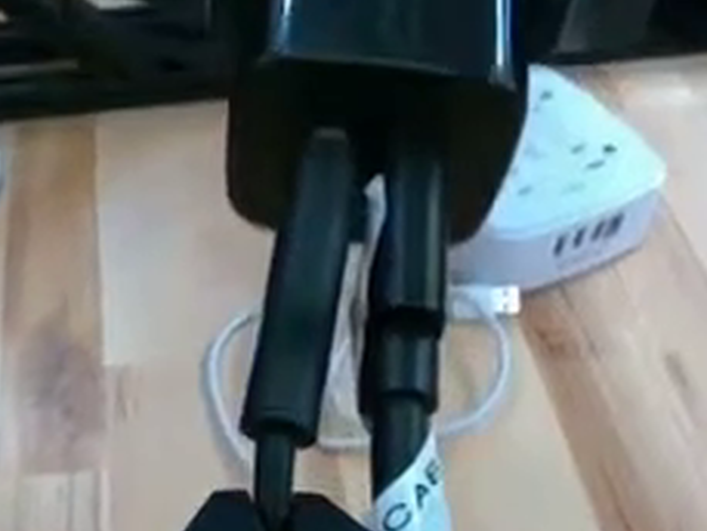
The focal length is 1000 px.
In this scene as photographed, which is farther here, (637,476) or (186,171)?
(186,171)

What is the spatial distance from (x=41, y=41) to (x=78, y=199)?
0.11m

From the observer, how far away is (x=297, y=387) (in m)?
0.10

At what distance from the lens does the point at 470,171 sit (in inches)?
4.65

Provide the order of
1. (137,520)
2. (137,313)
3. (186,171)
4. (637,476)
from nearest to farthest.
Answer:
(137,520) → (637,476) → (137,313) → (186,171)

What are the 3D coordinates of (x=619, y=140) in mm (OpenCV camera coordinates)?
(118, -56, 490)

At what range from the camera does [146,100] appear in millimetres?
556

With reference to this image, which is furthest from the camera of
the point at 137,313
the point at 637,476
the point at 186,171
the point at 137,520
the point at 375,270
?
the point at 186,171

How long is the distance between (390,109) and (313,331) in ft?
0.09

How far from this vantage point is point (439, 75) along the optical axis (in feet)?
0.36

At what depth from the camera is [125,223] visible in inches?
19.46

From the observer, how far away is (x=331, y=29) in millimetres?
110

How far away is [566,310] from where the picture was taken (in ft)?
1.54

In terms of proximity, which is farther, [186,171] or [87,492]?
[186,171]

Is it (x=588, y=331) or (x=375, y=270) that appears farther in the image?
(x=588, y=331)

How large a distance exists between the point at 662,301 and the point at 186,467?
8.94 inches

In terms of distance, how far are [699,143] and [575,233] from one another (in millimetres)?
134

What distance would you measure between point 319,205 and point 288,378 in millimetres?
19

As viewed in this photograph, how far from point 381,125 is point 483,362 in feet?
1.11

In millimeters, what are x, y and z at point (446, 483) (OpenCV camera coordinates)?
(35, 86, 398)

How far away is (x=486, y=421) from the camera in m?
0.42

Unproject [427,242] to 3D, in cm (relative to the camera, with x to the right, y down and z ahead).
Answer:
(0.7, -0.2, 10.9)

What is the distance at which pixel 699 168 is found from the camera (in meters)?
0.54
